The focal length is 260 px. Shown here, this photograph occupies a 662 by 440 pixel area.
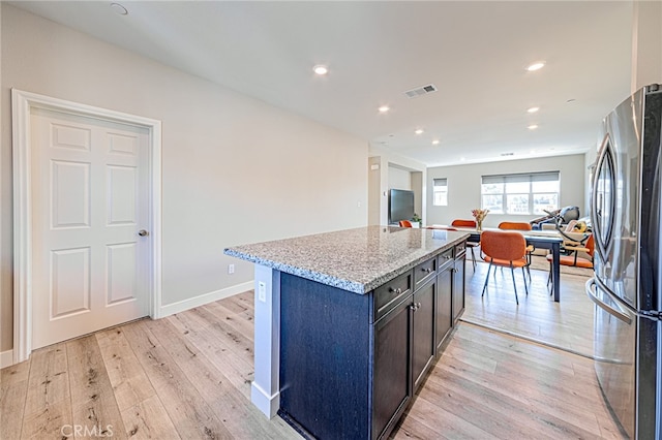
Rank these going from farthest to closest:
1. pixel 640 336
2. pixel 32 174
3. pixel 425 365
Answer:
1. pixel 32 174
2. pixel 425 365
3. pixel 640 336

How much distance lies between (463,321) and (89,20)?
4.27 metres

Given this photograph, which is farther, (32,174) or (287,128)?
(287,128)

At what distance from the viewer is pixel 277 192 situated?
12.7 feet

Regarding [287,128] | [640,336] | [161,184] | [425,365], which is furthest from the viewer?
[287,128]

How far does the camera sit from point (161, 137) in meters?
2.66

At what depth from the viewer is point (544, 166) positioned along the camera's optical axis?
773 cm

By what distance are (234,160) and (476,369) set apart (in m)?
3.28

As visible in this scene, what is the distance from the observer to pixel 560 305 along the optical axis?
122 inches

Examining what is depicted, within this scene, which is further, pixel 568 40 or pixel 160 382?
pixel 568 40

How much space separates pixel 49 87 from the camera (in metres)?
2.04

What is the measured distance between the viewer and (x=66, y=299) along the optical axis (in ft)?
7.39

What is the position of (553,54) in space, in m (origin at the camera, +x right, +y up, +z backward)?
(2.11, 1.57, -2.45)

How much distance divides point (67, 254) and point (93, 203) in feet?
1.56

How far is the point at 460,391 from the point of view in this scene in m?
1.68

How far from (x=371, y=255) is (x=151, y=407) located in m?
1.59

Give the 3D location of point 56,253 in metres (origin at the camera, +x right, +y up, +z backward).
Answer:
(-2.32, -0.28, -2.19)

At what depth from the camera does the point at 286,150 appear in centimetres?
396

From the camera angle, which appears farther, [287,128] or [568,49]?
[287,128]

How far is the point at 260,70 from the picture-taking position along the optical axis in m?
2.79

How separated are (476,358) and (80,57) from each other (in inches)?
161

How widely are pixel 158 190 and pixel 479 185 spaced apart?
9.28 metres

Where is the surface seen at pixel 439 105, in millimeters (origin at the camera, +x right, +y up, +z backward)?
(1559, 1648, -3734)
